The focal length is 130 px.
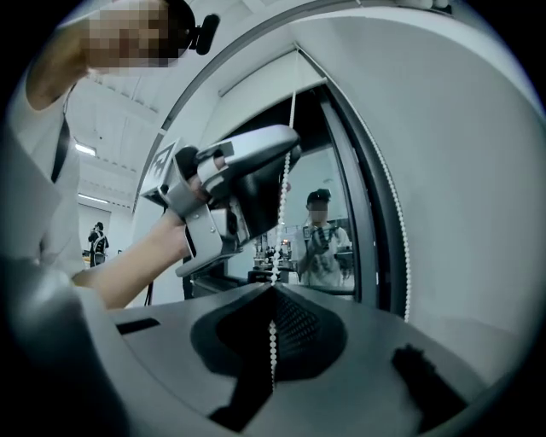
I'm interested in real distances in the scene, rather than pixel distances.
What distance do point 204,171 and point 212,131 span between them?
0.74 m

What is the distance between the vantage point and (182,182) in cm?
9.8

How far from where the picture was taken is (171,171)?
102mm

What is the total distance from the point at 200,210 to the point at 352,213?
0.917ft

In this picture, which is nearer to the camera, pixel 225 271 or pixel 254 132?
pixel 254 132

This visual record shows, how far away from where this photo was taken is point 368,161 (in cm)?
21.1

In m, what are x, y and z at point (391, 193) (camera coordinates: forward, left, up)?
(0.181, -0.208, 0.048)

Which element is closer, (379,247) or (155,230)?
(155,230)

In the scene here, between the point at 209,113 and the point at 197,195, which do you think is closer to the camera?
the point at 197,195

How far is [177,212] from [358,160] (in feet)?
1.20

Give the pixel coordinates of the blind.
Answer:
(255,84)

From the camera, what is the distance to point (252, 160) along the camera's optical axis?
4.59 inches

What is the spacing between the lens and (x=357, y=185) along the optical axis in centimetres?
25.0

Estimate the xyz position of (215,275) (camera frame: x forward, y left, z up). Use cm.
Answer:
(62.6, 31.8, -29.6)

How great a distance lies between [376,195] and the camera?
0.662 ft

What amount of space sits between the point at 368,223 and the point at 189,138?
3.064 ft

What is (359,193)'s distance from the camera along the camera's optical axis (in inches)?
9.66

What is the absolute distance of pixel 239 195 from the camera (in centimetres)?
16.2
